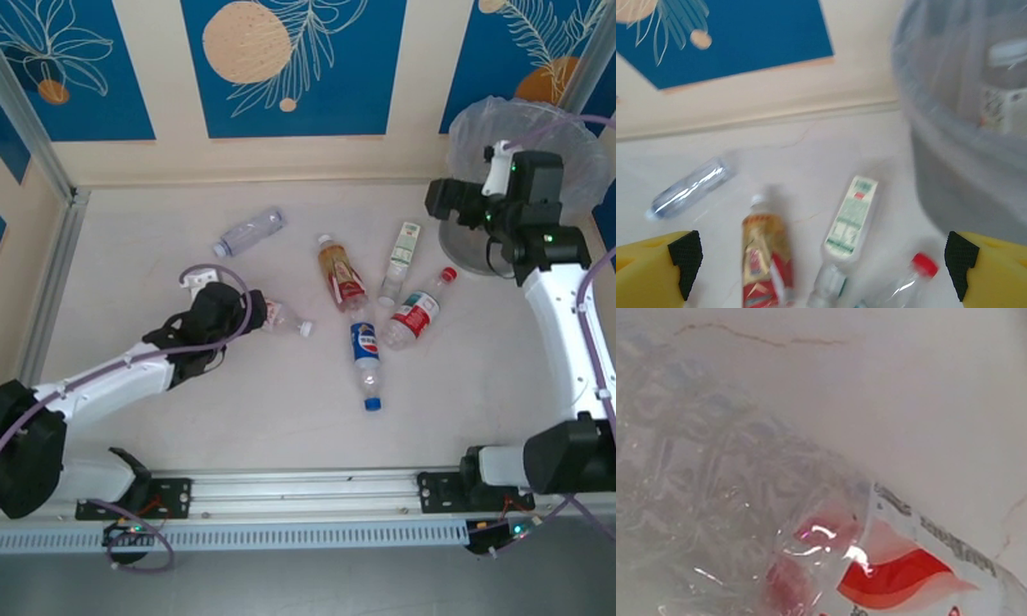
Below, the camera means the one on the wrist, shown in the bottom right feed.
camera to the spot at (896, 541) distance pls
[centimetres] Leave out the unit.
17.0

Compute the depth of the spot at (938, 554) in camera coordinates. [centimetres] Leave out the unit.
17.7

Say how far the spot at (768, 466) is from the spot at (974, 330). [centimetres] Leave out the unit.
17.9

How far is the spot at (921, 312) from where the picture was taken? [centimetres] Leave out the unit.
29.2

camera to the spot at (974, 330) distance pls
[centimetres] Leave out the unit.
30.4

I'd like the distance from the camera to the spot at (768, 466). [centimetres] Leave out the unit.
16.2

Camera distance of the spot at (915, 335)? [centimetres] Leave out the unit.
28.6

